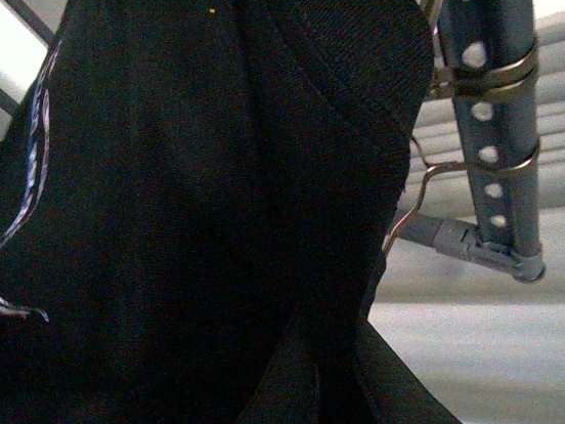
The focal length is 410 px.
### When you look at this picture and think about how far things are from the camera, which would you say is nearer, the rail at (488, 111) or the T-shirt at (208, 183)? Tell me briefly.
Closer: the T-shirt

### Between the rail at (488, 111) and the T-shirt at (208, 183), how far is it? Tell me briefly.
Close to 277 mm.

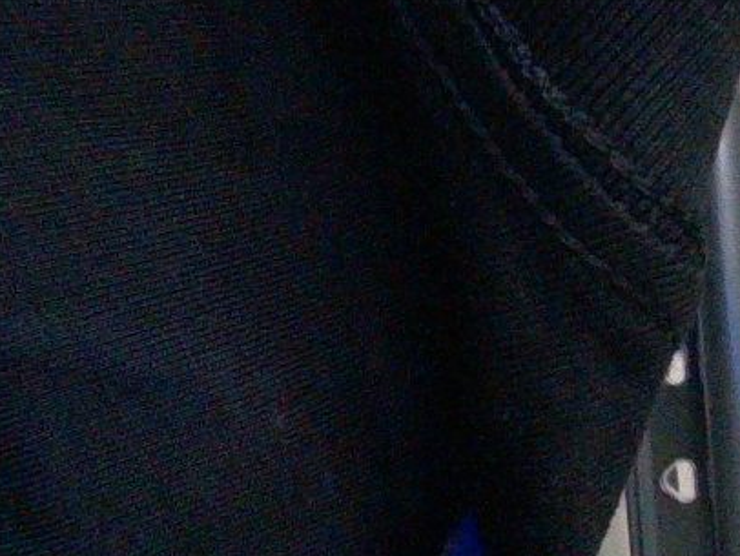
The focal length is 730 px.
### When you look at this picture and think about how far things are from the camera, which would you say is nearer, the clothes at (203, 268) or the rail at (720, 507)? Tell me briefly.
Closer: the clothes

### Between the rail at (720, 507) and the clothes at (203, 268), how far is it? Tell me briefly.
Close to 291 mm.

